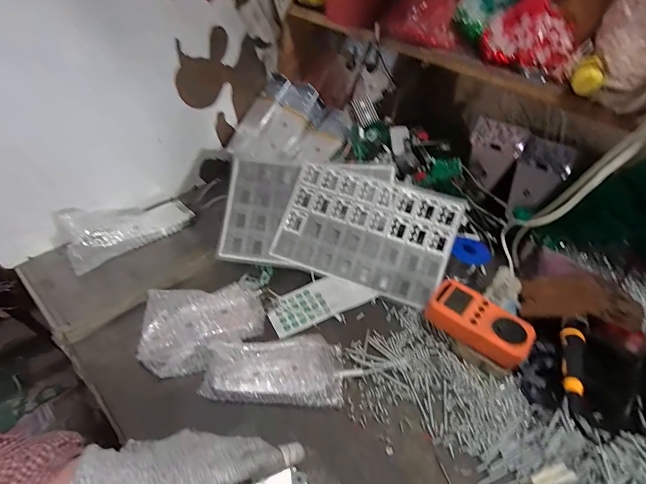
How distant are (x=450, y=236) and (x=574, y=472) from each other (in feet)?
1.023

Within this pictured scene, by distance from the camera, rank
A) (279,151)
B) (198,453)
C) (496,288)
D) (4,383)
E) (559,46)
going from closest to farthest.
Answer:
(198,453) → (559,46) → (496,288) → (279,151) → (4,383)

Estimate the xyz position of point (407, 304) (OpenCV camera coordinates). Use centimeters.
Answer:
(12.7, 9.4, 53.9)

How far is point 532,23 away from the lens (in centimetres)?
42.3

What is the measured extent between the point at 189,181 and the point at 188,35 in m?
0.256

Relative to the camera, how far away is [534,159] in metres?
0.558

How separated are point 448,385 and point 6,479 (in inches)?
17.19

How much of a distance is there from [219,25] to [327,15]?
0.568 feet

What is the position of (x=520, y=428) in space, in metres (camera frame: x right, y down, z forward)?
(0.229, 0.217, 0.416)

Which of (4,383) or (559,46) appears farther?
(4,383)

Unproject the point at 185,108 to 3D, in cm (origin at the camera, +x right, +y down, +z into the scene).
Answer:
(-23.3, -22.6, 60.7)

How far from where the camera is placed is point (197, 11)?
530 millimetres

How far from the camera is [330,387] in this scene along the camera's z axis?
1.414ft

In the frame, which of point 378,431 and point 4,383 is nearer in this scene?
point 378,431

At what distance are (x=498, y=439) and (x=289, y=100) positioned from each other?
0.606 metres

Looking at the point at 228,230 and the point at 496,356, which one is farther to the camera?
the point at 228,230

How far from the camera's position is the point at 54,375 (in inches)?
45.09

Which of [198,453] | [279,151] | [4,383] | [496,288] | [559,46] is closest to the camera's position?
[198,453]

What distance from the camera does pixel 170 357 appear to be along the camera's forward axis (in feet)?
1.420

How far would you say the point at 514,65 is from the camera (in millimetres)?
444

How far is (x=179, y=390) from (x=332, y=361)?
0.604 feet

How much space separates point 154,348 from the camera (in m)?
0.425

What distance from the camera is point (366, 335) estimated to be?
1.632 ft
